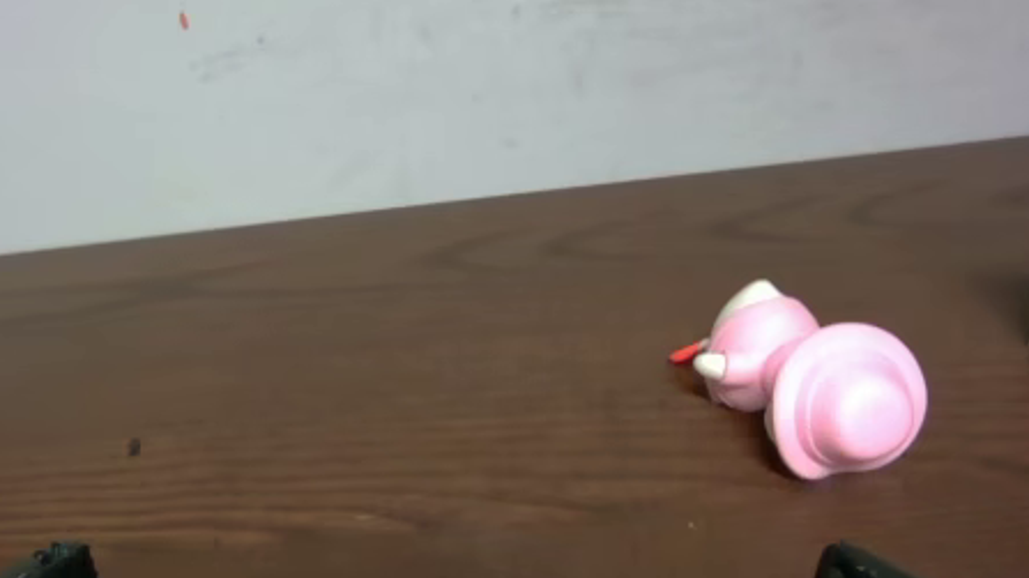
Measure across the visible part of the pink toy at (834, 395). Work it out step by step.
True span: about 9.6 cm
Edge pixels: (730, 299), (900, 455)
Span in the image = sqrt((900 - 730)^2 + (455 - 299)^2) = 231 px
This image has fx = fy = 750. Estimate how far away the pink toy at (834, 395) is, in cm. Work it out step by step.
Depth = focal length * true span / span in the image = 750 * 9.6 / 231 = 31.2 cm
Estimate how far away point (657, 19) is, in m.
0.535
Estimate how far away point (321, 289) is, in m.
0.524
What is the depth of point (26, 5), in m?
0.546
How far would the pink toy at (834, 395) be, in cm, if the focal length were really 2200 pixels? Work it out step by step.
Depth = focal length * true span / span in the image = 2200 * 9.6 / 231 = 91.4 cm
